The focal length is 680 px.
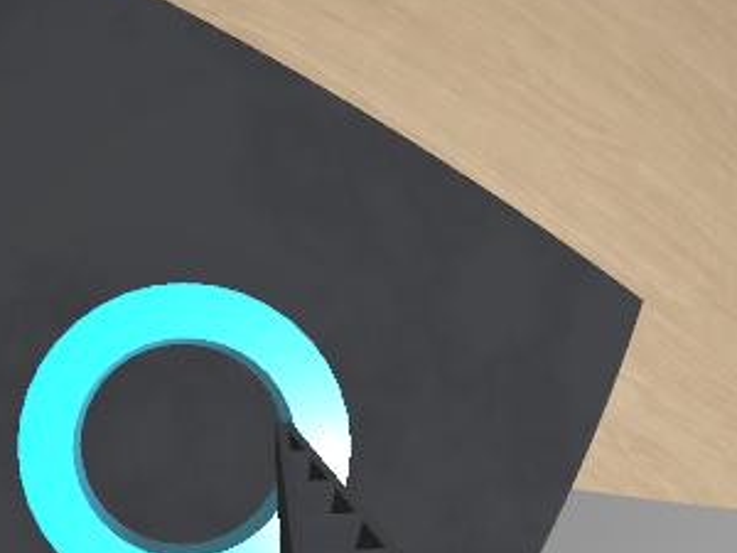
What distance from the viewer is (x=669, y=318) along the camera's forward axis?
1232 mm

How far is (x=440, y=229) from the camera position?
28.5 cm

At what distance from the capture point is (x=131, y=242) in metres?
0.244

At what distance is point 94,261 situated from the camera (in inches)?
9.37

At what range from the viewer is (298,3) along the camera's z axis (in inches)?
43.80

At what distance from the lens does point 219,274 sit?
252 millimetres

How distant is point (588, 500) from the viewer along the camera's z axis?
805 millimetres

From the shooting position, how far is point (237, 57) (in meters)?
0.272

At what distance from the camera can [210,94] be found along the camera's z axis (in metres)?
0.265
